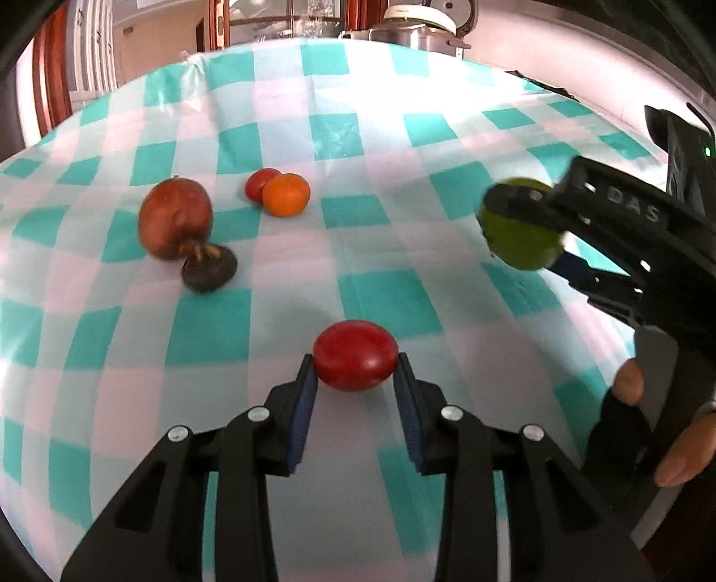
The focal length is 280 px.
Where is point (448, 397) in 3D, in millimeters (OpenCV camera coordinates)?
(47, 52, 131)

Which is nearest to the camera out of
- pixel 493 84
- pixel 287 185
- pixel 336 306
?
pixel 336 306

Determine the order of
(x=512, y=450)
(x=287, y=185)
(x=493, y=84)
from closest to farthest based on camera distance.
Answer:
(x=512, y=450) < (x=287, y=185) < (x=493, y=84)

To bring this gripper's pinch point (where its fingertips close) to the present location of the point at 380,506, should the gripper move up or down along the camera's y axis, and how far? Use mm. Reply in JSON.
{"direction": "down", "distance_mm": 57}

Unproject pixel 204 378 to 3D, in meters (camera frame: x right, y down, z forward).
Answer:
(-0.084, 0.045, 0.131)

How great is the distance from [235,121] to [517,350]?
343 mm

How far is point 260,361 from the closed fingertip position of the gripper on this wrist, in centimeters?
5.3

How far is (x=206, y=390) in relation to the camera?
0.126 meters

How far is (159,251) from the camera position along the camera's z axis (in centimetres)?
16.5

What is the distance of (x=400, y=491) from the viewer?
99 millimetres

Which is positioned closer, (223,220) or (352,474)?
(352,474)

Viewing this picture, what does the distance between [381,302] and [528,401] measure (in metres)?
0.109

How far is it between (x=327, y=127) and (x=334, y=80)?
67mm

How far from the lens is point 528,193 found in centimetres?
11.2

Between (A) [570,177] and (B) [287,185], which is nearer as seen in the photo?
(A) [570,177]

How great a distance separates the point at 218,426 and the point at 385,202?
0.231 meters

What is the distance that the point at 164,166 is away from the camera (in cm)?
23.8

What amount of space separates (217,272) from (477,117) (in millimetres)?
347

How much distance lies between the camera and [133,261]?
19.0cm

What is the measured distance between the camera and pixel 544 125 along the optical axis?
23.4 centimetres

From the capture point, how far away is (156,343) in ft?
0.463

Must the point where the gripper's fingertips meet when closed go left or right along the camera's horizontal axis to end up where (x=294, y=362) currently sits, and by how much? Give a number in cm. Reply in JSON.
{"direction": "left", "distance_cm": 3.3}

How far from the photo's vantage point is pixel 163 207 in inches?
6.07

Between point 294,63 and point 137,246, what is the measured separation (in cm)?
26.8

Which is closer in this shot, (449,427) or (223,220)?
(449,427)

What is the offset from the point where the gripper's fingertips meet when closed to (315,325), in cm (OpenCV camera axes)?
(-2.4, -1.7, 2.8)

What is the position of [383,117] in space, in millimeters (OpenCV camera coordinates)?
(31, -213, 280)
